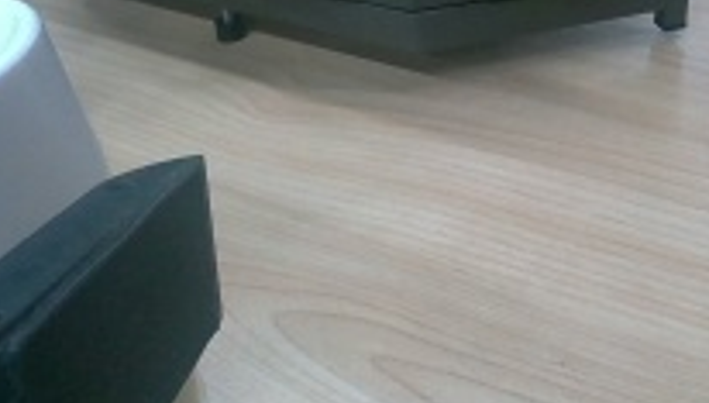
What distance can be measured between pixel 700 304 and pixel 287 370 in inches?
5.57

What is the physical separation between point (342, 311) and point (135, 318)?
0.638 feet

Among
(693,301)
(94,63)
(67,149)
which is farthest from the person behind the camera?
(94,63)

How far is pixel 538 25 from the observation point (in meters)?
0.361

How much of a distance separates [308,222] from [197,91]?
0.429 ft

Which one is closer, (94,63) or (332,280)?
(332,280)

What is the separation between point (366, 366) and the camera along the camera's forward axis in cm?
25.4

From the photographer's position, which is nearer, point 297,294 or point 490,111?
point 297,294

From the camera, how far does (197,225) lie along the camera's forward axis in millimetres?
95

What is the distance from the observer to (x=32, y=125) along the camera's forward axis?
156 mm

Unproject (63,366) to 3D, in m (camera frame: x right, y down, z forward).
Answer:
(-0.025, 0.014, 0.071)

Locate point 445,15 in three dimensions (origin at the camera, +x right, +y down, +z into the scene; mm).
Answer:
(44, -89, 353)

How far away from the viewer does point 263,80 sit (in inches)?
16.02

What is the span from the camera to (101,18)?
493mm

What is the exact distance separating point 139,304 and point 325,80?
0.324 m

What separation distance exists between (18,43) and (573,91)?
0.867 ft

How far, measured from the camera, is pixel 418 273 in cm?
28.2

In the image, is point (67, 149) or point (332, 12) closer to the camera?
point (67, 149)

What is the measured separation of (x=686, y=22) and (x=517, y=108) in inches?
4.49

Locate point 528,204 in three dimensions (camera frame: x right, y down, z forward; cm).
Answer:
(7.1, 0.2, 30.0)

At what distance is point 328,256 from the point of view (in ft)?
0.973

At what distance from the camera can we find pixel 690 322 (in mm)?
242

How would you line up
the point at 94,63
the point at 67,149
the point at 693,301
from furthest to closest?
the point at 94,63 → the point at 693,301 → the point at 67,149
